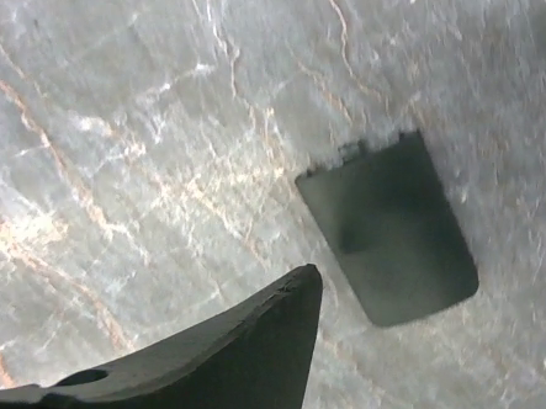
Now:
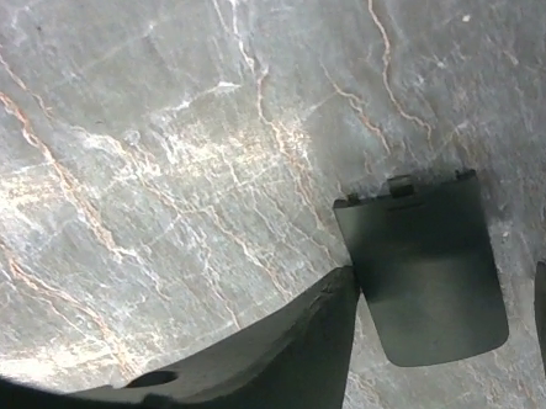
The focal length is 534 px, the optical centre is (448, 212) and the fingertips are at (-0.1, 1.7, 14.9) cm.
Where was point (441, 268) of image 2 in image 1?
[403, 229]
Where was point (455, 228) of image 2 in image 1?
[411, 189]
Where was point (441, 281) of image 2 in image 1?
[405, 242]
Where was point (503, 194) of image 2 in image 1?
[458, 159]
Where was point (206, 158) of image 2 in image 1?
[187, 136]
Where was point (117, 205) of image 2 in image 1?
[108, 183]
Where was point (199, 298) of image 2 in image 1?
[184, 271]
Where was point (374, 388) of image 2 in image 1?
[351, 357]
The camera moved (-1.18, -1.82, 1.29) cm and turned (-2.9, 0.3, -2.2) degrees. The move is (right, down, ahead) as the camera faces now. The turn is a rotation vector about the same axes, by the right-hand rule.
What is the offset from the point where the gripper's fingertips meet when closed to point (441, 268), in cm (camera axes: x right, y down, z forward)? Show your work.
Same point in image 1: (403, 229)
Lens distortion: small
Corrected for the turn = (403, 229) rotated by (2.9, -0.3, 2.2) degrees = (400, 200)
Parallax in y = 200 - 268 = -68 px
Pixels from centre = 200 - 212 = -12 px
Depth = (focal length · move down - pixels from centre · move ahead) / parallax = (534 · (-1.82) - (-12) · 1.29) / (-68) = (-971.88 - (-15.48)) / (-68) = -956.4 / (-68) = 14.1 cm
Right of the camera = (x - centre x) · depth / focal length = (441 - 448) · 14.1 / 534 = -0.2 cm
Down from the camera = (y - centre y) · depth / focal length = (268 - 212) · 14.1 / 534 = 1.5 cm
From the fingertips = (right, down, depth) - fingertips = (-0.2, 1.5, 14.1) - (-0.1, 1.7, 14.9) = (-0.1, -0.2, -0.8) cm
If I closed now, would that point be between the fingertips? yes
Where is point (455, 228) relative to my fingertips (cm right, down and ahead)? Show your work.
Same point in image 1: (411, 189)
Lens distortion: small
Corrected for the turn = (411, 189) rotated by (2.9, -0.3, 2.2) degrees = (409, 160)
Parallax in y = 160 - 228 = -68 px
Pixels from centre = 160 - 212 = -52 px
Depth = (focal length · move down - pixels from centre · move ahead) / parallax = (534 · (-1.82) - (-52) · 1.29) / (-68) = (-971.88 - (-67.08)) / (-68) = -904.8 / (-68) = 13.3 cm
Right of the camera = (x - centre x) · depth / focal length = (455 - 448) · 13.3 / 534 = 0.2 cm
Down from the camera = (y - centre y) · depth / focal length = (228 - 212) · 13.3 / 534 = 0.4 cm
From the fingertips = (right, down, depth) - fingertips = (0.2, 0.4, 13.3) - (-0.1, 1.7, 14.9) = (0.3, -1.3, -1.6) cm
If I closed now, would that point be between the fingertips? no
